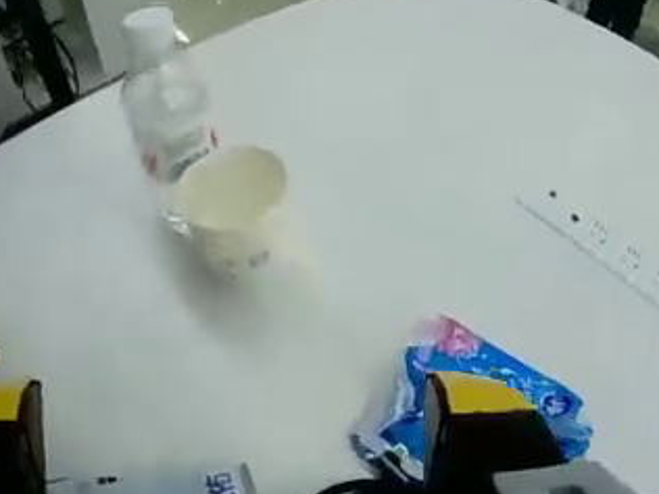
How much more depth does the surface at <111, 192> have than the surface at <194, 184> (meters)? About 0.099 m.
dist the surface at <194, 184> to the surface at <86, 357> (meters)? About 0.144 m.
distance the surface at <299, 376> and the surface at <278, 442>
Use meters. About 0.046 m.
